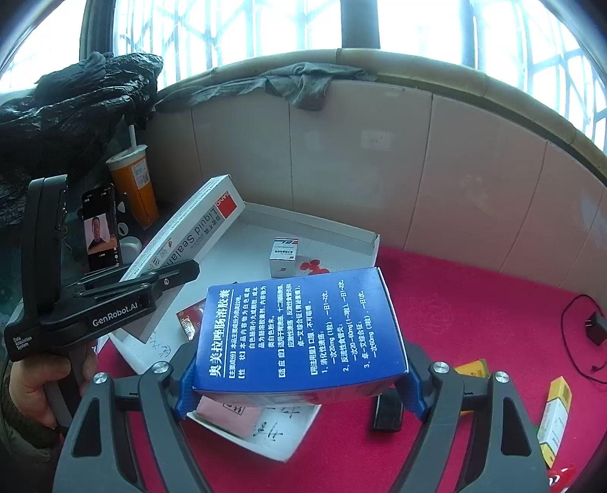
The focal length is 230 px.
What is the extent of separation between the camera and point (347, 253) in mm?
351

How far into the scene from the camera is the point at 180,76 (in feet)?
1.593

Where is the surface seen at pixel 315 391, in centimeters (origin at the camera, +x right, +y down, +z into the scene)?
(0.5, 4.5, 7.0)

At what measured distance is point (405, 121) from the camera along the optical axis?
247mm

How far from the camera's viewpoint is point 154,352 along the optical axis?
221 mm

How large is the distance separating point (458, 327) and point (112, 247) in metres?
0.502

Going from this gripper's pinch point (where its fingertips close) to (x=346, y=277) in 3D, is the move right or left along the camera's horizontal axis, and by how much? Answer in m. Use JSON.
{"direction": "right", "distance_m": 0.019}

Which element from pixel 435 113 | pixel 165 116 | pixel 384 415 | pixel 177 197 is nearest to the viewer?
pixel 384 415

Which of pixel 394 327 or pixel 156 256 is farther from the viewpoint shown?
pixel 156 256

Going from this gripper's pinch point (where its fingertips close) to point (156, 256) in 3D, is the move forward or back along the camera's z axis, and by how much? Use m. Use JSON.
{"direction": "forward", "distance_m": 0.035}

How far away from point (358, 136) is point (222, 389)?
0.320 m

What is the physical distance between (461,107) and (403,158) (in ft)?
0.386

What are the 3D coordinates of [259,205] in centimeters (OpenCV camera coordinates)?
(-6.9, -8.8, 38.4)

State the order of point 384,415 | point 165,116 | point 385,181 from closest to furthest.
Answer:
point 384,415 → point 385,181 → point 165,116

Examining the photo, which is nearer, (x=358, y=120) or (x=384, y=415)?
(x=384, y=415)

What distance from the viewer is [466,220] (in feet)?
0.955

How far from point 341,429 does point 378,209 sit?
0.300 m

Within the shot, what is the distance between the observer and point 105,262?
0.881 ft

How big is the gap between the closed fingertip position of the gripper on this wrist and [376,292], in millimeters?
53

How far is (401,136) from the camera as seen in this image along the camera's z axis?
0.856 feet

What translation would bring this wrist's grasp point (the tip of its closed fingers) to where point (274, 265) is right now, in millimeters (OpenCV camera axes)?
(-35, -26, 171)

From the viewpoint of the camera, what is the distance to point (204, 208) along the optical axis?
0.199 metres

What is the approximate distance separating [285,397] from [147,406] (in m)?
0.049

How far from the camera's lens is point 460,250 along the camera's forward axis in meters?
0.322

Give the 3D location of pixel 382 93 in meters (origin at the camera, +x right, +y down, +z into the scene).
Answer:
(0.105, -0.212, 0.234)

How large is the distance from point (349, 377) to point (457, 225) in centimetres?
33.6

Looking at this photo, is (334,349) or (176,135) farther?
(176,135)
